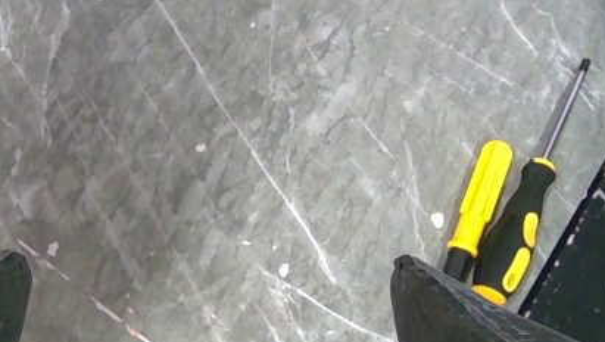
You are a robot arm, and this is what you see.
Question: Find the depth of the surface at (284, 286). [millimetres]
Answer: 391 millimeters

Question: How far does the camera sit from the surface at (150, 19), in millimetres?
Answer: 433 millimeters

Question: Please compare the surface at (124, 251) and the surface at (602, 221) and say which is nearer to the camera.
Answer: The surface at (124, 251)

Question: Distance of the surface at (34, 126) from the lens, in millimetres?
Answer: 394 millimeters

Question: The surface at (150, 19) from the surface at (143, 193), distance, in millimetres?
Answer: 125 millimeters

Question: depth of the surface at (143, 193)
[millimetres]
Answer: 393 millimeters

